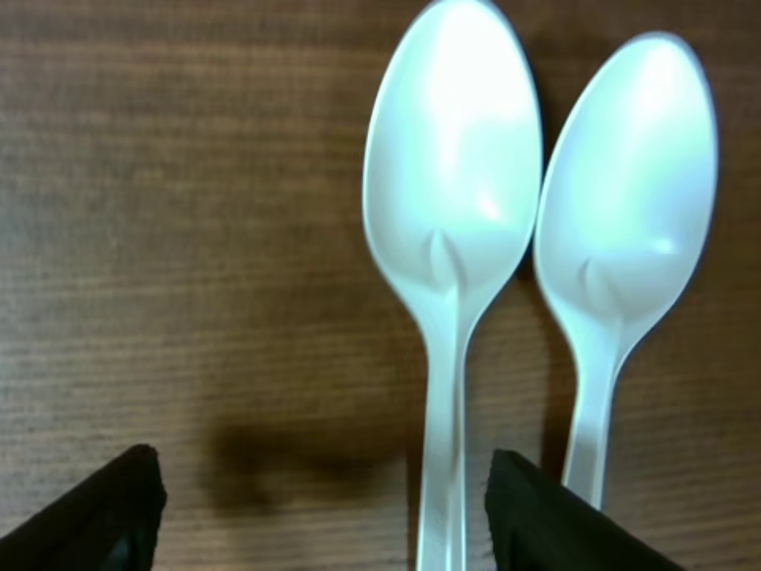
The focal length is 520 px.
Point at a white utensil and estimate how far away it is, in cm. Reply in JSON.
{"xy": [630, 184], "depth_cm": 10.5}
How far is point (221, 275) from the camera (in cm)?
11.0
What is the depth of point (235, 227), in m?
0.110
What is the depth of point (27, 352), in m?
0.107
